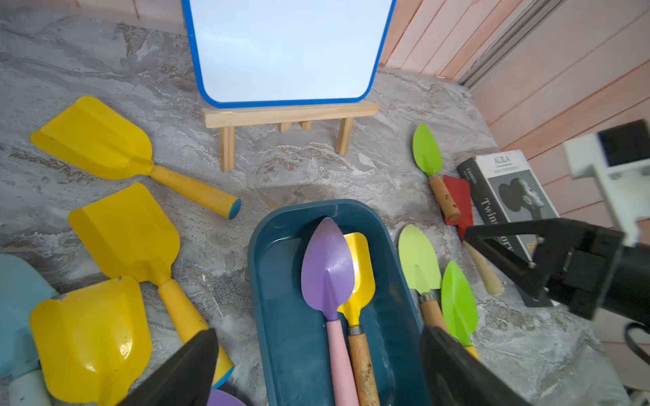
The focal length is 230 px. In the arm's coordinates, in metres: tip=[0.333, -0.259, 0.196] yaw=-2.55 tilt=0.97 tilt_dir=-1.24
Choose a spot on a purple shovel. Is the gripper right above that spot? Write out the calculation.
Purple shovel: pixel (328, 268)
Where the gripper would land: (260, 329)
Gap right in the picture ≈ 0.073 m
Gap up in the picture ≈ 0.063 m
Picture right, in the arm's axes = (cos(yaw), sin(yaw)) = (cos(-2.55), sin(-2.55)) = (-0.830, -0.558)
Picture up, in the arm's axes = (-sin(yaw), cos(yaw)) = (0.558, -0.830)
Move = gap right × picture right + gap up × picture up = 0.073 × (-0.830, -0.558) + 0.063 × (0.558, -0.830) = (-0.025, -0.093) m
New position = tip + move = (0.333, -0.259) + (-0.025, -0.093) = (0.308, -0.352) m
Distance to move = √((-0.025)² + (-0.093)²) = 0.096 m
Lined up (within 0.02 m)? 0.096 ≥ 0.02, so no
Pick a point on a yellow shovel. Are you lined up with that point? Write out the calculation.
Yellow shovel: pixel (89, 136)
Where the gripper would land: (260, 329)
Gap right in the picture ≈ -0.202 m
Gap up in the picture ≈ 0.175 m
Picture right, in the arm's axes = (cos(yaw), sin(yaw)) = (cos(-2.55), sin(-2.55)) = (-0.830, -0.558)
Picture up, in the arm's axes = (-sin(yaw), cos(yaw)) = (0.558, -0.830)
Move = gap right × picture right + gap up × picture up = -0.202 × (-0.830, -0.558) + 0.175 × (0.558, -0.830) = (0.265, -0.033) m
New position = tip + move = (0.333, -0.259) + (0.265, -0.033) = (0.598, -0.292) m
Distance to move = √(0.265² + (-0.033)²) = 0.267 m
Lined up (within 0.02 m)? 0.267 ≥ 0.02, so no
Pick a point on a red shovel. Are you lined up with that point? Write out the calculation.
Red shovel: pixel (457, 185)
Where the gripper would land: (260, 329)
Gap right in the picture ≈ 0.340 m
Gap up in the picture ≈ 0.228 m
Picture right, in the arm's axes = (cos(yaw), sin(yaw)) = (cos(-2.55), sin(-2.55)) = (-0.830, -0.558)
Picture up, in the arm's axes = (-sin(yaw), cos(yaw)) = (0.558, -0.830)
Move = gap right × picture right + gap up × picture up = 0.340 × (-0.830, -0.558) + 0.228 × (0.558, -0.830) = (-0.155, -0.379) m
New position = tip + move = (0.333, -0.259) + (-0.155, -0.379) = (0.178, -0.638) m
Distance to move = √((-0.155)² + (-0.379)²) = 0.409 m
Lined up (within 0.02 m)? 0.409 ≥ 0.02, so no
